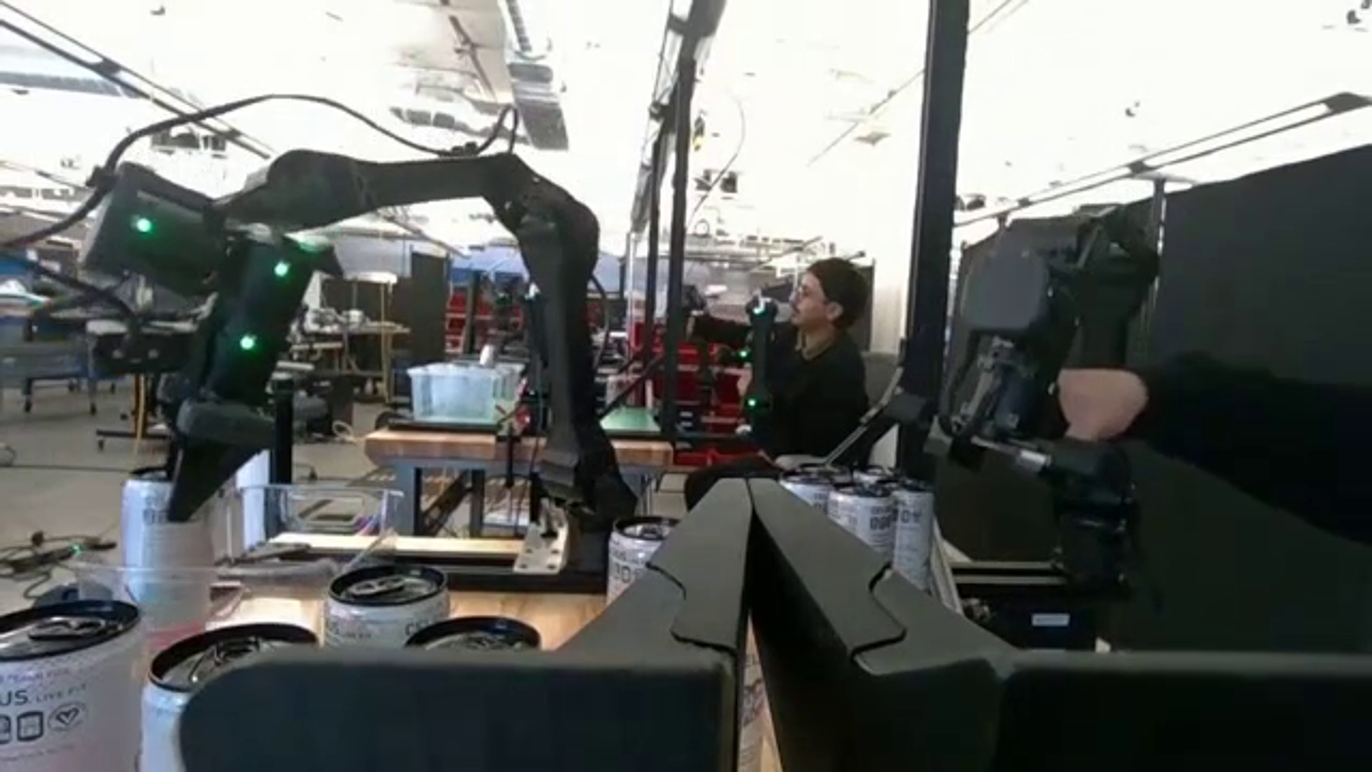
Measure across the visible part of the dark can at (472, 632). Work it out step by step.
Physical size ≈ 4.9 cm
Endpoints: (421, 632), (537, 632)
Apparent size = 537 − 421 = 116 px
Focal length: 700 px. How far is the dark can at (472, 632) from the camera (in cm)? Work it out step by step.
Depth = focal length × physical size / apparent size = 700 × 4.9 / 116 = 29.6 cm
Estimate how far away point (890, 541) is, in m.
0.631
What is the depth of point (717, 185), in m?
4.879
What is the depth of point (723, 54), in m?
3.975
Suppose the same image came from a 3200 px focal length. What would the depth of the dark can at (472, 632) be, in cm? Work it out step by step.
Depth = focal length × physical size / apparent size = 3200 × 4.9 / 116 = 135.2 cm
